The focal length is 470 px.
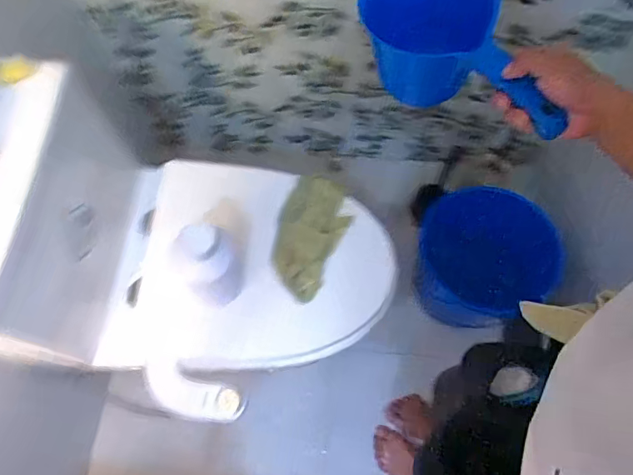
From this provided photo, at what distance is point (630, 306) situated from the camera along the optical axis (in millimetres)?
306

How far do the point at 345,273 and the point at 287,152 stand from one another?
0.703 metres

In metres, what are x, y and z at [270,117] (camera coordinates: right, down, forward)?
(-0.132, -0.339, 1.332)

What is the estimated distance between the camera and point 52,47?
109.6 cm

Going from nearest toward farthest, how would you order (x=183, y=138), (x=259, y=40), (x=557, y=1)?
1. (x=557, y=1)
2. (x=259, y=40)
3. (x=183, y=138)

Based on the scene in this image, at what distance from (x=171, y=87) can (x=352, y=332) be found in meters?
0.818

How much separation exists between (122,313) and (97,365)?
105 mm

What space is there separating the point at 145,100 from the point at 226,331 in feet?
2.464

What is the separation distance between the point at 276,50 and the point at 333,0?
0.665 feet

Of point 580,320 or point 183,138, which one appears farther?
point 183,138

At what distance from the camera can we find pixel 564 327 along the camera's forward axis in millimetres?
533

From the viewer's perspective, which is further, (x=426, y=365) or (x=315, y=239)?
(x=426, y=365)

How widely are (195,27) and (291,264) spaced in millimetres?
602

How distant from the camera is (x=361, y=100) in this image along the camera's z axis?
124.1 cm

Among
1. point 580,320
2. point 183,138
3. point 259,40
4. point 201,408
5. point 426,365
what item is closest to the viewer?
point 580,320

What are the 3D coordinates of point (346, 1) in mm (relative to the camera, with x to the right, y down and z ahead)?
(58, -472, 939)

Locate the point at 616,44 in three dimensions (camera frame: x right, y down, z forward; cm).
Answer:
(62.0, -39.9, 98.1)

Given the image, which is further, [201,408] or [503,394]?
[201,408]

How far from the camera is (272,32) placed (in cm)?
104.0

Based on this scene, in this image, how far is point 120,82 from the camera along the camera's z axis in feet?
3.975

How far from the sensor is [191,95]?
126.0cm

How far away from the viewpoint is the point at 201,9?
3.253ft

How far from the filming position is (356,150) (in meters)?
1.438
